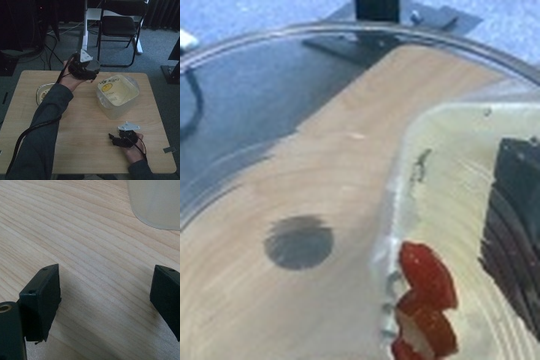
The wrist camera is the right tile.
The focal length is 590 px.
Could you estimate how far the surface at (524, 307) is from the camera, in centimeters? 11 cm
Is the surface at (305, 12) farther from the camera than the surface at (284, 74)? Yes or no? yes
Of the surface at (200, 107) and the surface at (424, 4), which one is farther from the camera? the surface at (424, 4)
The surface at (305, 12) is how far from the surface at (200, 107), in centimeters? 169 cm
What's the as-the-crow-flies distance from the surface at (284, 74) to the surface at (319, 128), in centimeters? 2 cm
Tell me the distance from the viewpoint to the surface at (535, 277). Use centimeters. 10 cm
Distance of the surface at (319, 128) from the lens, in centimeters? 14 cm
